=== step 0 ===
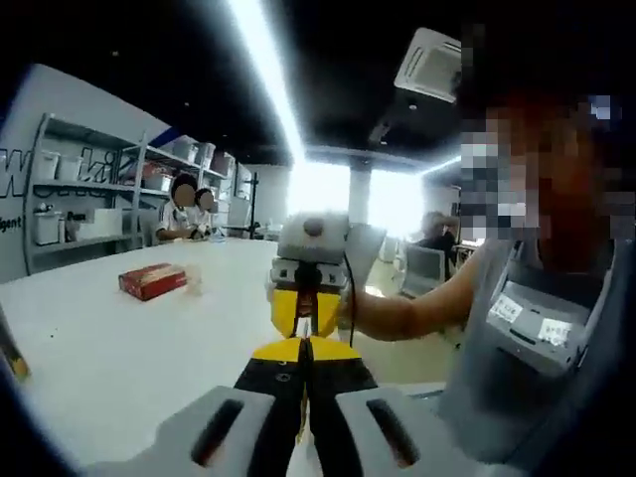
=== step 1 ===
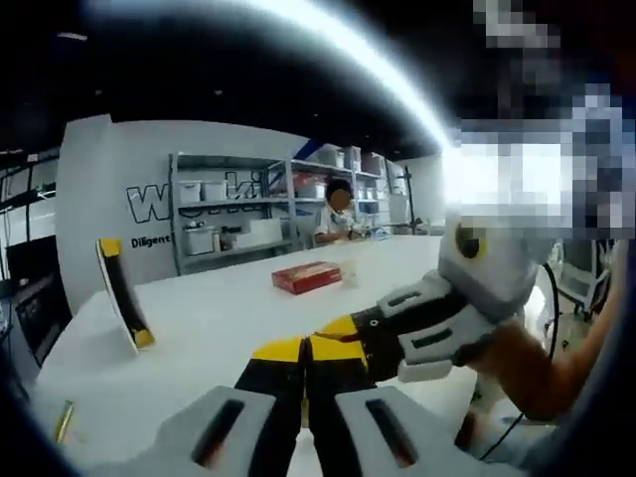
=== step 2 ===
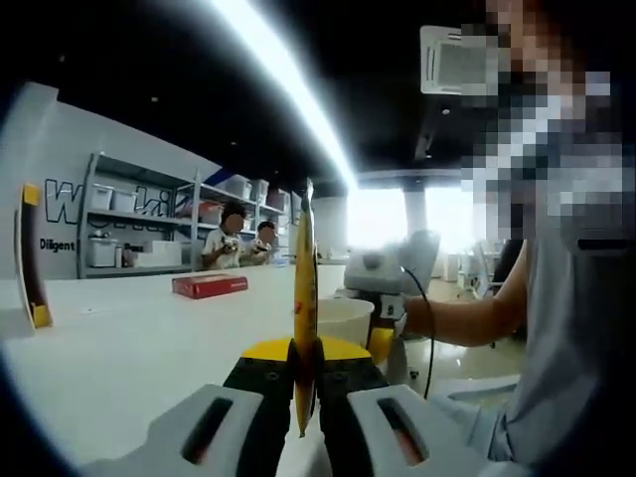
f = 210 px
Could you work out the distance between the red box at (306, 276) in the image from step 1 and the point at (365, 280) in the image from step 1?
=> 22.4 centimeters.
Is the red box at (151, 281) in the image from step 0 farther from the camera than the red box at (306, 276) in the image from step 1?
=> No.
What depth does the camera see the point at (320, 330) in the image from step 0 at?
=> 15.3 centimeters.
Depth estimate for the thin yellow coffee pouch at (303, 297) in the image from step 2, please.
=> 9.5 centimeters.
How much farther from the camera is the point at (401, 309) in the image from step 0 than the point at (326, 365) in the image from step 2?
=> 31.6 centimeters.
